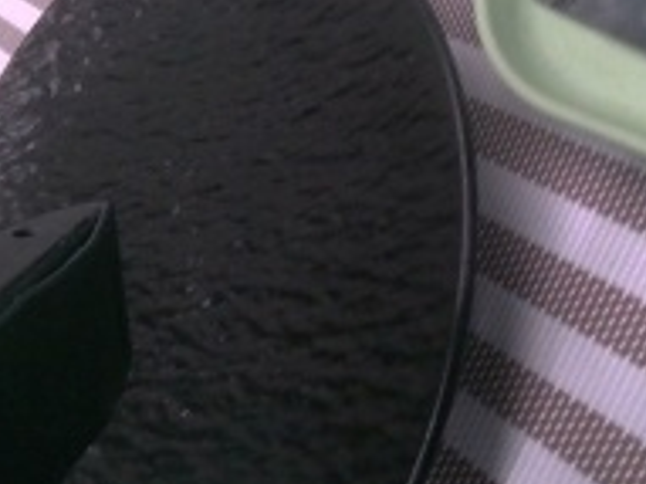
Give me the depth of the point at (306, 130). About 18.1 centimeters.
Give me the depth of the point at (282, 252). About 18.2 centimeters.
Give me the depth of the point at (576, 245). About 14.4 centimeters.
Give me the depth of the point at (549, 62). About 14.9 centimeters.
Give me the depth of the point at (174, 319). About 20.3 centimeters.
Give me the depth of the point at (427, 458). About 13.4 centimeters.
